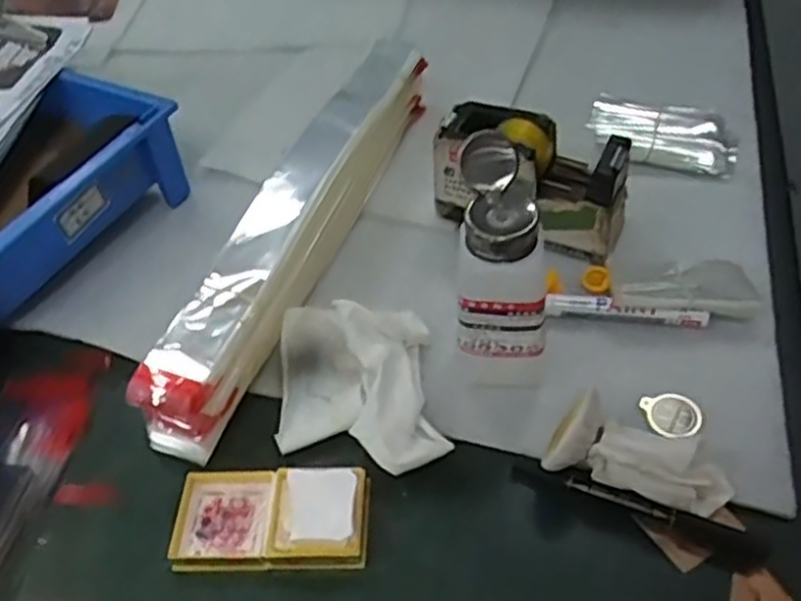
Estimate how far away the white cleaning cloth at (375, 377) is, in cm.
47.4
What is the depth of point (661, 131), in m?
0.59
